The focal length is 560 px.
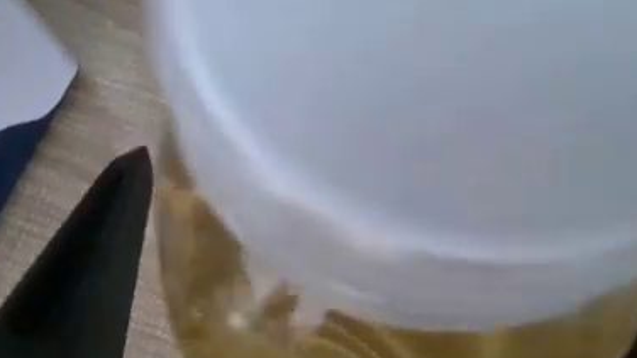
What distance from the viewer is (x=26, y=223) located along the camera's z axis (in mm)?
195

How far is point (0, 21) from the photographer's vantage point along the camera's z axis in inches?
6.07

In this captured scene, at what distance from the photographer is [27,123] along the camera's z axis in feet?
0.603

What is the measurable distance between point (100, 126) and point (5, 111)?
4.1cm

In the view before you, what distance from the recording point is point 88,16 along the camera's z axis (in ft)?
0.719

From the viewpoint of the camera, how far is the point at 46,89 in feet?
0.615

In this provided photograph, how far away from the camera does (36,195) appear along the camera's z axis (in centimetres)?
19.8

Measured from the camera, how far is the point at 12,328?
0.074m

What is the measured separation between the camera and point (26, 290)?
0.261 ft

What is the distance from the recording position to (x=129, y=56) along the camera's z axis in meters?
0.217

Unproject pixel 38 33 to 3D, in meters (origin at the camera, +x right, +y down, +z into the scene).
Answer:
(-0.090, -0.047, 0.171)

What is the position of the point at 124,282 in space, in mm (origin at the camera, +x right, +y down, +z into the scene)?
(-36, 19, 98)

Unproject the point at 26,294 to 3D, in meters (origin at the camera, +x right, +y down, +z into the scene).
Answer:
(-0.044, 0.017, 0.079)
